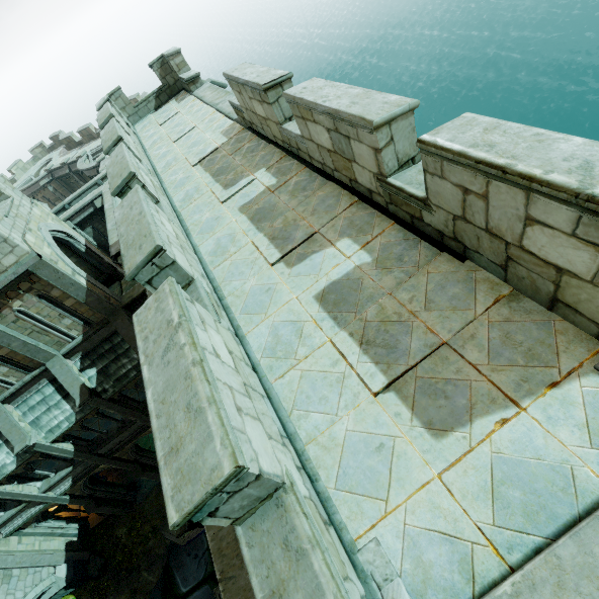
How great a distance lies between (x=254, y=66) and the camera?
6.89 metres

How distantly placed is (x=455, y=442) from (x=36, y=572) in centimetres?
2462

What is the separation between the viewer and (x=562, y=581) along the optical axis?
6.90 feet

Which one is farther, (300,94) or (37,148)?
(37,148)

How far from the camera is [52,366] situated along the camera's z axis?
13.3 m

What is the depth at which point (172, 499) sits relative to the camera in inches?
86.3

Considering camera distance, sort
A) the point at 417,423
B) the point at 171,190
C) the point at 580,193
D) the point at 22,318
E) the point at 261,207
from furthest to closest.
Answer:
the point at 22,318 → the point at 171,190 → the point at 261,207 → the point at 417,423 → the point at 580,193

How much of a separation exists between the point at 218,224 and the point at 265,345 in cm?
322

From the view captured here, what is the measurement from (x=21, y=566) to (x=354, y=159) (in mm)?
24473

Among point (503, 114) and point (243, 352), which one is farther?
point (503, 114)

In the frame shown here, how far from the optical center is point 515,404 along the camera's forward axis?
286cm

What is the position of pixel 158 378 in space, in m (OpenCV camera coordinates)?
(-1.25, 0.70, 2.84)

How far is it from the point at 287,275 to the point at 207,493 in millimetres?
3220

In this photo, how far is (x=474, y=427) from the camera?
2.90m

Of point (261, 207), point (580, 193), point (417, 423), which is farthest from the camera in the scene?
point (261, 207)

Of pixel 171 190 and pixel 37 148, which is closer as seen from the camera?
pixel 171 190

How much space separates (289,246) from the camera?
16.8ft

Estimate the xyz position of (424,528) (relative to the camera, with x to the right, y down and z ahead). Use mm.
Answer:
(981, 1804, 2627)

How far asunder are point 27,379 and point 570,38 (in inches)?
3136

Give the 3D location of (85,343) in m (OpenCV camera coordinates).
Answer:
(-9.30, 1.89, 13.83)

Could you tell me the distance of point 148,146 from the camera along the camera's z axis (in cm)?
1108

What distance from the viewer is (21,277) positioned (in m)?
11.1

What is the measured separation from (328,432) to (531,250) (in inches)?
98.4
